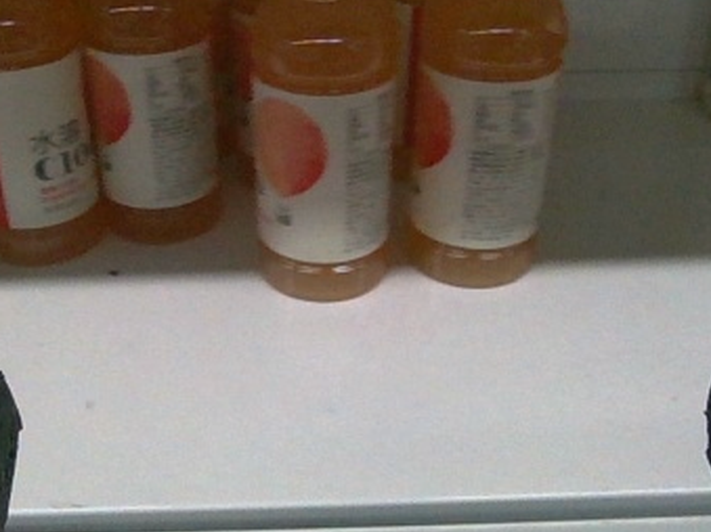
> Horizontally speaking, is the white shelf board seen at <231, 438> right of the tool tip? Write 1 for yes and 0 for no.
0
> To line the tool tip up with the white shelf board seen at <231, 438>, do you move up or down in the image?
down
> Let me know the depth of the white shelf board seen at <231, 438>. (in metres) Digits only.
0.324
